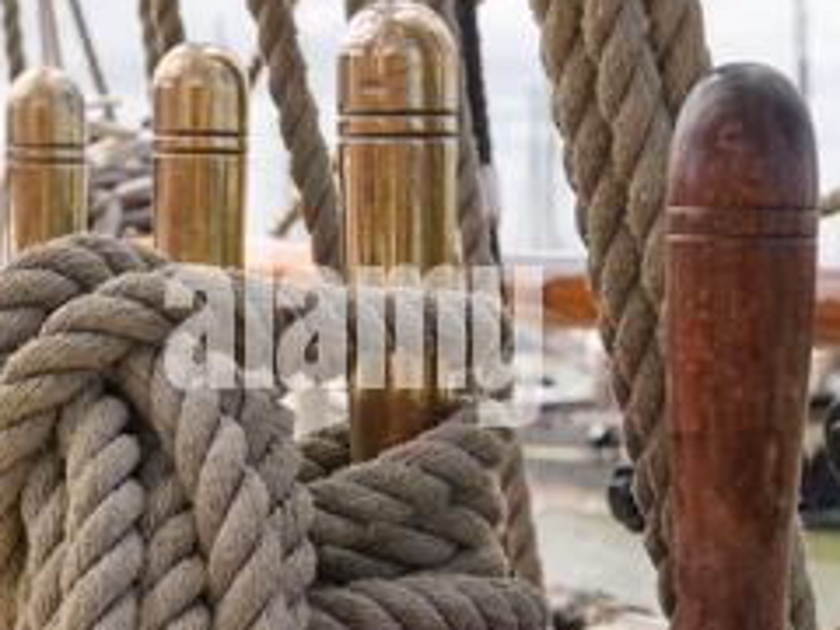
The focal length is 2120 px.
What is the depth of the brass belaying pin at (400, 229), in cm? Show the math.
Opposite edges: (394, 0), (402, 443)
Actual size ≈ 20.5 cm
Apparent size = √((402 - 394)² + (443 - 0)²) = 443 px
Depth = focal length · actual size / apparent size = 2120 · 20.5 / 443 = 98.1 cm
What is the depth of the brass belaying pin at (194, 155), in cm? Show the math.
Opposite edges: (199, 43), (199, 263)
Actual size ≈ 12.0 cm
Apparent size = 263 - 43 = 220 px
Depth = focal length · actual size / apparent size = 2120 · 12.0 / 220 = 115.6 cm
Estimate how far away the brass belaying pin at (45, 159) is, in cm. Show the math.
Opposite edges: (45, 67), (45, 242)
Actual size ≈ 11.0 cm
Apparent size = 242 - 67 = 175 px
Depth = focal length · actual size / apparent size = 2120 · 11.0 / 175 = 133.3 cm
